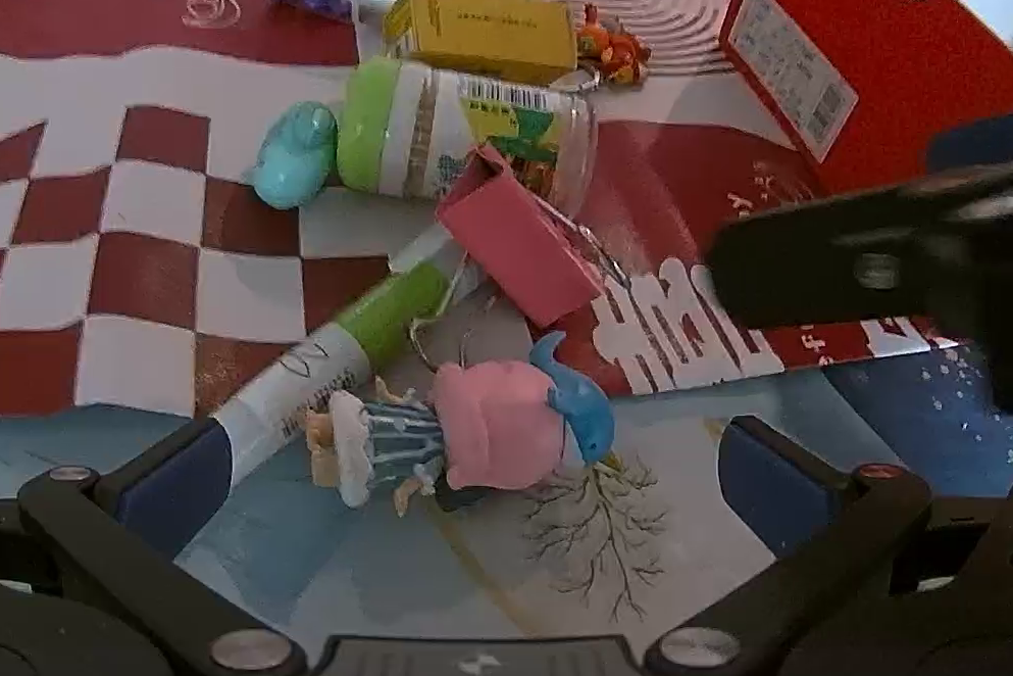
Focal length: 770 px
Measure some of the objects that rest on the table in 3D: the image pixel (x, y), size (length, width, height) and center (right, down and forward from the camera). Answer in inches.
- pink toy figurine: [504, 426]; [2.8, 1.2, 1.1]; [-0.5, 1.1, 7.4] in
- green white tube: [267, 414]; [3.5, 0.8, 0.8]; [-1.6, 0.3, 7.9] in

